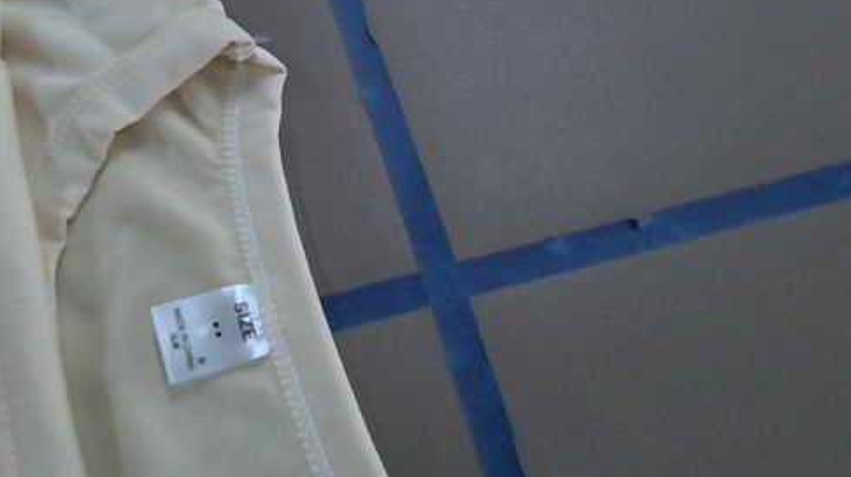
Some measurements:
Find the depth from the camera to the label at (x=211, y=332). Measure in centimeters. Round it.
about 20 cm
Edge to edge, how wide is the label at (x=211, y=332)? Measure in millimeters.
about 25 mm
